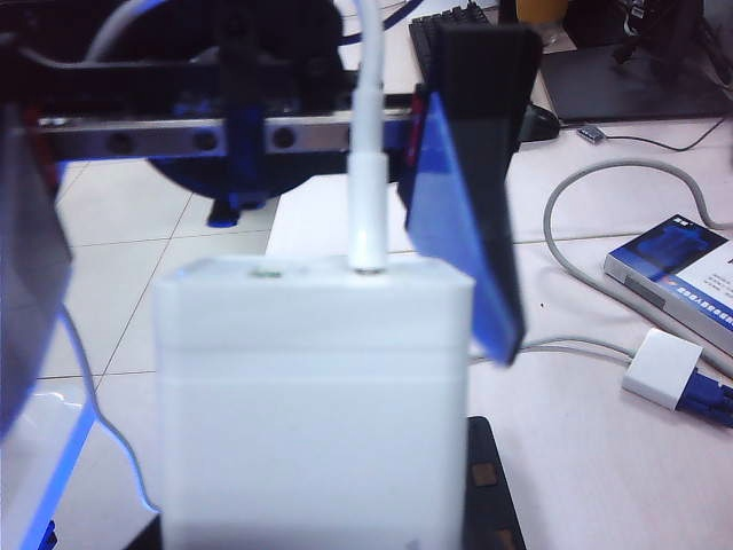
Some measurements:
(1) Is the small white adapter at <662, 367> less than 20 cm from the gripper's fingertips? Yes or no?
Solution: no
